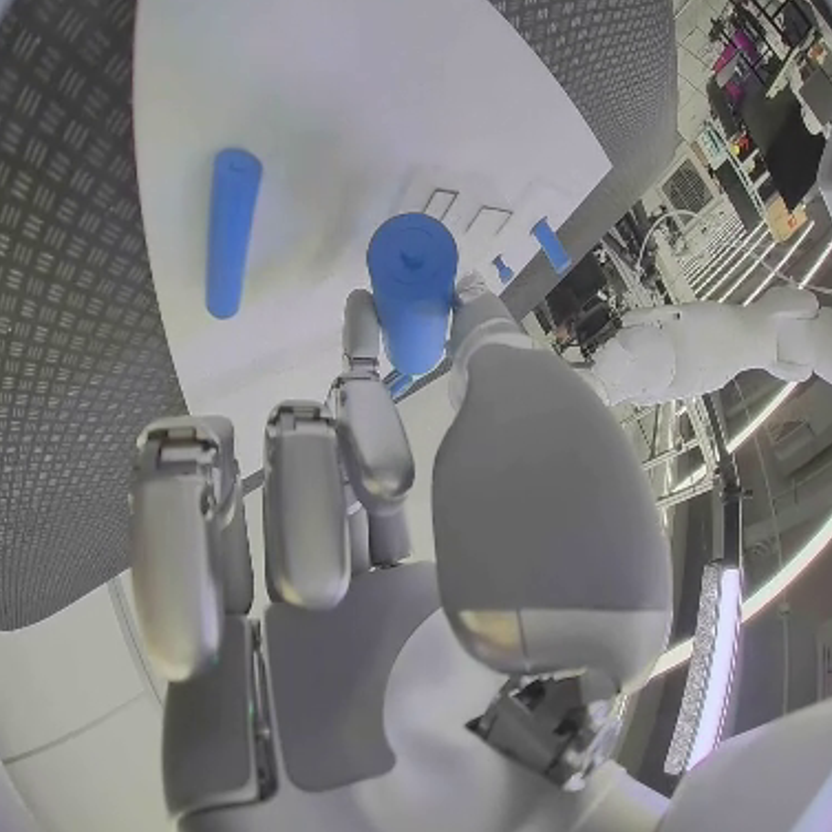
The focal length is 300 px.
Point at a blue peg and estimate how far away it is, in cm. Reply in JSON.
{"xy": [232, 228], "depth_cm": 7.4}
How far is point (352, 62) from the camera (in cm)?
7.0
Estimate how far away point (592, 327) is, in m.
1.75
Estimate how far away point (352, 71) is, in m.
0.07
